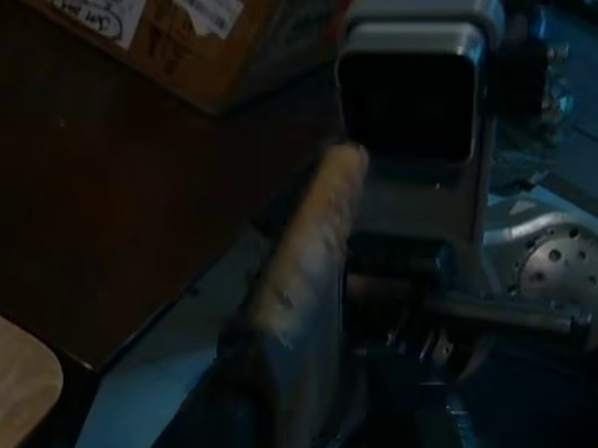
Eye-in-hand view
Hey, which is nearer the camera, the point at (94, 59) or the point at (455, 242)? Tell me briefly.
Closer: the point at (455, 242)
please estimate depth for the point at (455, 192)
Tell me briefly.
23.2cm, roughly.
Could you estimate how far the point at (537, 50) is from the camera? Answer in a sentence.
Its depth is about 20.5cm.
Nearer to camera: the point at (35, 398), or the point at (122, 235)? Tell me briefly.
The point at (35, 398), I think.
